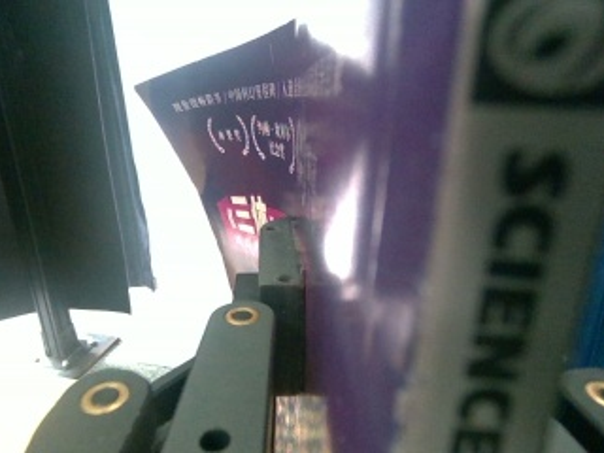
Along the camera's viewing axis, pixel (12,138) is 4.1 feet out.
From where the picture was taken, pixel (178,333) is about 5.4 feet away.
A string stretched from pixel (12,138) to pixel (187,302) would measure 3.2 feet.
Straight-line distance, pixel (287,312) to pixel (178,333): 5.5 feet.
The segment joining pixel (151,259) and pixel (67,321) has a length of 1.6 feet.
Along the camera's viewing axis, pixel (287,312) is 0.3 feet out.
